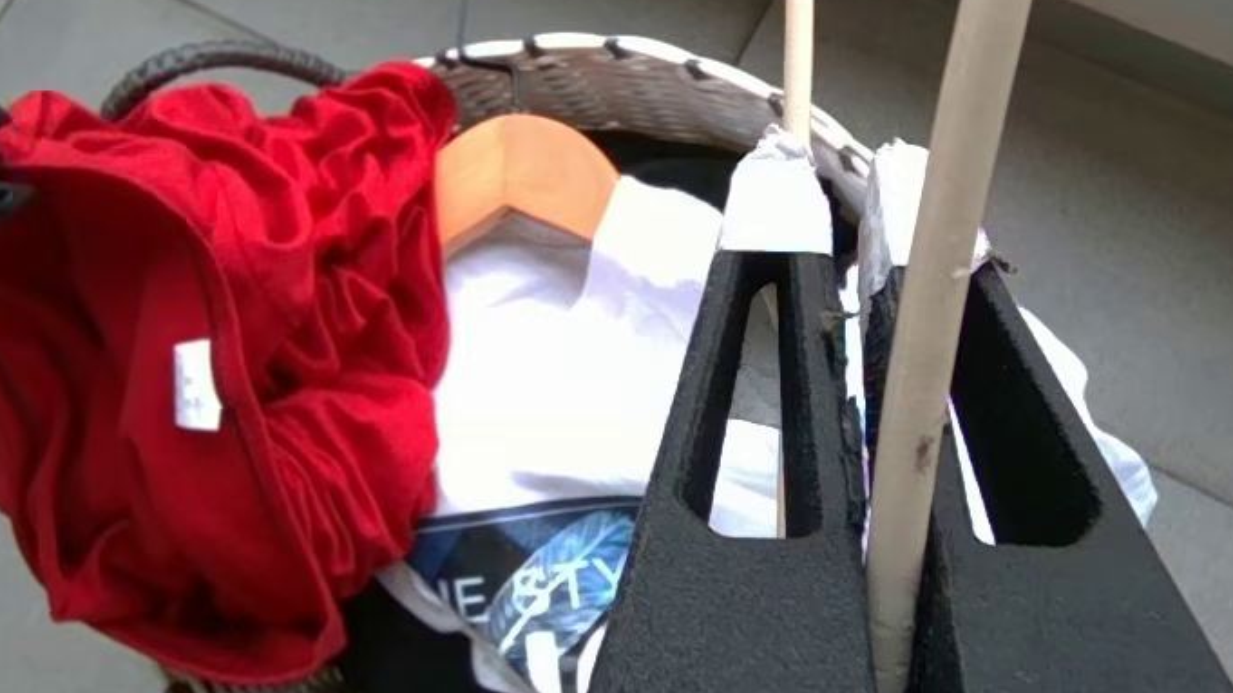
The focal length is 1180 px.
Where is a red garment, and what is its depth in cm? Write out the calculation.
Pixel: (225, 227)
Endpoints: (173, 91), (221, 679)
Size in pixels = √((221 − 173)² + (679 − 91)²) = 590 px
Real size ≈ 21.4 cm
Depth = focal length × real size / size in pixels = 1180 × 21.4 / 590 = 42.8 cm
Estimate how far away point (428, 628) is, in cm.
46.4
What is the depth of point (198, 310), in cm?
39.0
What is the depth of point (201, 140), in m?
0.431
